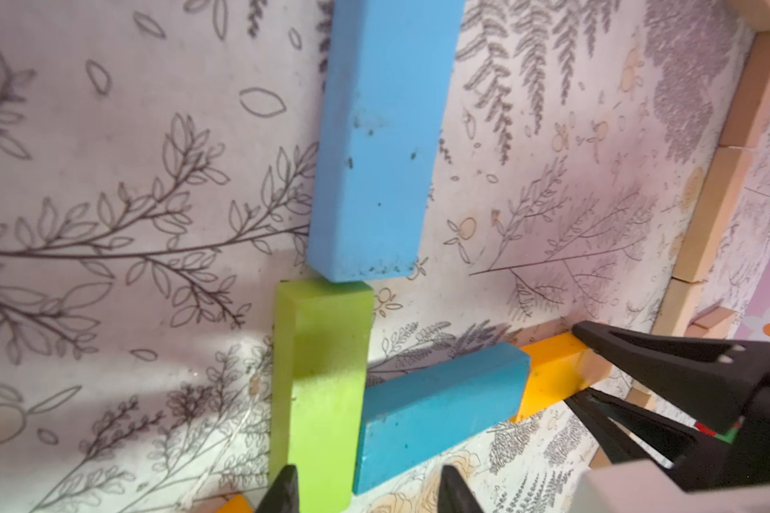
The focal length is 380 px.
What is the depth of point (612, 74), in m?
0.159
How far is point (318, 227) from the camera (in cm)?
9.5
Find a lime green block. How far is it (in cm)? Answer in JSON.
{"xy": [324, 313], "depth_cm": 9.7}
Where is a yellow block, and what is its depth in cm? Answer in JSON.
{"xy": [563, 372], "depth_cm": 19.0}
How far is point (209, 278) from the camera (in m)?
0.089
